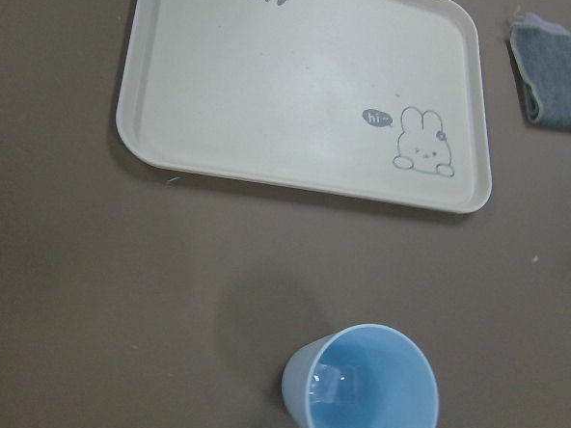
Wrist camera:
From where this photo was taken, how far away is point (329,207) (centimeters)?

35.0 cm

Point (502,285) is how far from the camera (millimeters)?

376 mm

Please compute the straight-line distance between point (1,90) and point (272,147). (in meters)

0.188 m

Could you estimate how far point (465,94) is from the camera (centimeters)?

42.1 cm

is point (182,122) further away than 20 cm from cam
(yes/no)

Yes

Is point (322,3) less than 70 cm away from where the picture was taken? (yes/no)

Yes

